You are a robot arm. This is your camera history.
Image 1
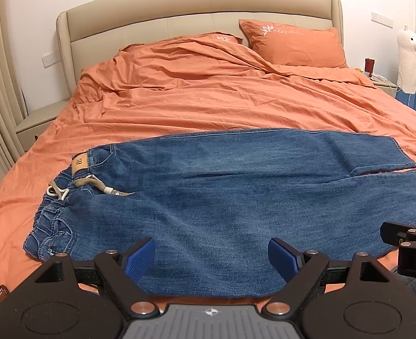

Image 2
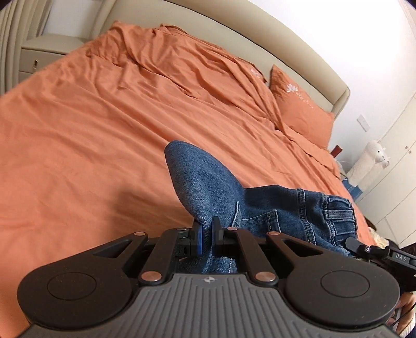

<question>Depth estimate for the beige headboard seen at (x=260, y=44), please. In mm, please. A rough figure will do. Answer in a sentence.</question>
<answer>The beige headboard seen at (x=260, y=44) is at a depth of 983 mm.</answer>
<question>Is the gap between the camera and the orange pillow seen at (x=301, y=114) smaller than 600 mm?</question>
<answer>No.</answer>
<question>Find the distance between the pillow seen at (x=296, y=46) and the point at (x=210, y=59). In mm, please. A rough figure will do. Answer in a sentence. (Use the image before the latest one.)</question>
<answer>The actual distance between the pillow seen at (x=296, y=46) and the point at (x=210, y=59) is close to 517 mm.</answer>
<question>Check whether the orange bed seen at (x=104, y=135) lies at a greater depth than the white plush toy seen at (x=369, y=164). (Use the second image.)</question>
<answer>No.</answer>
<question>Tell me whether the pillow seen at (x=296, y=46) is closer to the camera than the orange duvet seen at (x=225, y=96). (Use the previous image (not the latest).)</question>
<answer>No.</answer>
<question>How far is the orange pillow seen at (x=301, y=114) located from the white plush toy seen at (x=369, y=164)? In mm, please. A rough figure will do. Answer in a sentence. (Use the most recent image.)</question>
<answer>The direct distance between the orange pillow seen at (x=301, y=114) and the white plush toy seen at (x=369, y=164) works out to 1105 mm.</answer>
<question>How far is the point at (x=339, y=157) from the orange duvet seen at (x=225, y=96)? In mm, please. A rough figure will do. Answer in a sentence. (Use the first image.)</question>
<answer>Measured in 3D, the distance from the point at (x=339, y=157) to the orange duvet seen at (x=225, y=96) is 467 mm.</answer>
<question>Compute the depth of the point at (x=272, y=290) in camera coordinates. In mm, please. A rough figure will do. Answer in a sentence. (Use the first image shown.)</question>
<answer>As far as I can tell, the point at (x=272, y=290) is 257 mm from the camera.</answer>
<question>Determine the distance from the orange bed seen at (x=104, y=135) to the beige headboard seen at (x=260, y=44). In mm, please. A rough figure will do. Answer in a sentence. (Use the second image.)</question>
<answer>The segment joining the orange bed seen at (x=104, y=135) and the beige headboard seen at (x=260, y=44) has a length of 1106 mm.</answer>
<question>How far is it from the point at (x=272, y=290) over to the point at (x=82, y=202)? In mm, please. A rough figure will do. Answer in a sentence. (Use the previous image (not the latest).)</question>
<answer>The distance of the point at (x=272, y=290) from the point at (x=82, y=202) is about 331 mm.</answer>
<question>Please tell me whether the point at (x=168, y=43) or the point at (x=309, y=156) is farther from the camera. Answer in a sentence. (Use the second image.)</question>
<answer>Between the point at (x=168, y=43) and the point at (x=309, y=156), the more distant from the lens is the point at (x=309, y=156).</answer>
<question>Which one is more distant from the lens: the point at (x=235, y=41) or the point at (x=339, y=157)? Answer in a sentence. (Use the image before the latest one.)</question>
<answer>Seen from the camera, of the point at (x=235, y=41) and the point at (x=339, y=157) the further one is the point at (x=235, y=41).</answer>
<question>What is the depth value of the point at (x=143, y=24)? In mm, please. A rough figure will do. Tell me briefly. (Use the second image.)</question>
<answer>The camera depth at the point at (x=143, y=24) is 784 mm.</answer>
